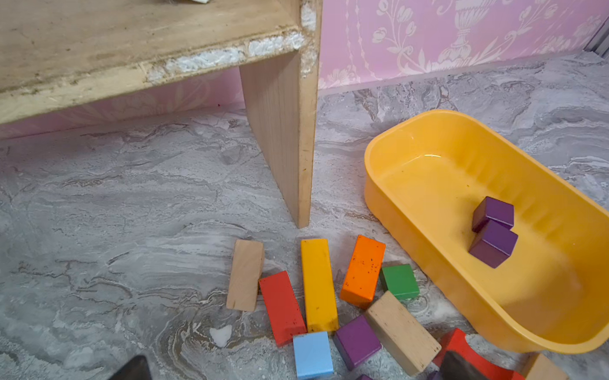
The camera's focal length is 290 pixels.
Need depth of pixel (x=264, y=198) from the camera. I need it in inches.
14.5
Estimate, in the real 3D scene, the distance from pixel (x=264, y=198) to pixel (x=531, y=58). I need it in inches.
22.8
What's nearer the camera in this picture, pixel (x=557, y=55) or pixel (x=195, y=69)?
pixel (x=195, y=69)
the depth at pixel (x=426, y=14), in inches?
18.8
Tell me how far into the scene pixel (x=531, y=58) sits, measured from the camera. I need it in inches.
22.7
